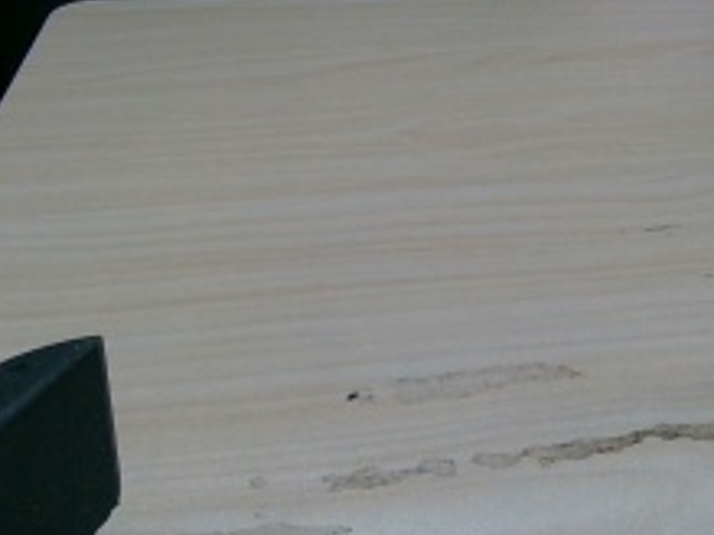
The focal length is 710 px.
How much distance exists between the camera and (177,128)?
28.1cm

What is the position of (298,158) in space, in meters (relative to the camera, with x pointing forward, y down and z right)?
(0.263, -0.039, -0.021)

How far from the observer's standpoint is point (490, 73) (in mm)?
327

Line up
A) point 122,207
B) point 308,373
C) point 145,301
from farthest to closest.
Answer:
point 122,207 > point 145,301 > point 308,373

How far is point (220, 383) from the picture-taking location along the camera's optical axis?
0.570 feet

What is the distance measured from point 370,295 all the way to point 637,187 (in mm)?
112

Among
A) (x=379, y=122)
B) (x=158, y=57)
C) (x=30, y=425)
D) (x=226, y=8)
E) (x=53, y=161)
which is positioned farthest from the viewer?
(x=226, y=8)

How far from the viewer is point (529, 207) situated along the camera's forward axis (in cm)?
23.5

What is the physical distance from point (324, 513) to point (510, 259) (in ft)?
0.334

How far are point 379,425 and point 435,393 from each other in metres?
0.017

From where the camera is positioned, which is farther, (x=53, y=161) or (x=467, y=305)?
(x=53, y=161)

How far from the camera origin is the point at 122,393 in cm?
17.1

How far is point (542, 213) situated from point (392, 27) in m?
0.181

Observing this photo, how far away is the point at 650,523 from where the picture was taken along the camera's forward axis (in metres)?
0.140

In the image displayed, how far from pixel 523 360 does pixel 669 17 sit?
0.972ft

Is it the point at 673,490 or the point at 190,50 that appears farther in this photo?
the point at 190,50

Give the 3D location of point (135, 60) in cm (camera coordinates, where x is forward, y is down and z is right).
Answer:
(33.7, -9.4, -10.1)

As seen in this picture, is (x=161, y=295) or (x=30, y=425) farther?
(x=161, y=295)

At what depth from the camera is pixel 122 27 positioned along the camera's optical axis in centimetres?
37.0

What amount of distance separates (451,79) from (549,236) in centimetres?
12.4

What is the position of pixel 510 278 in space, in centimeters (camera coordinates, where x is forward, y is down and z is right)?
(20.5, 0.3, 4.5)

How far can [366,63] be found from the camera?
33.4cm

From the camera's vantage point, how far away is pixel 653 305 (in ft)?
0.639
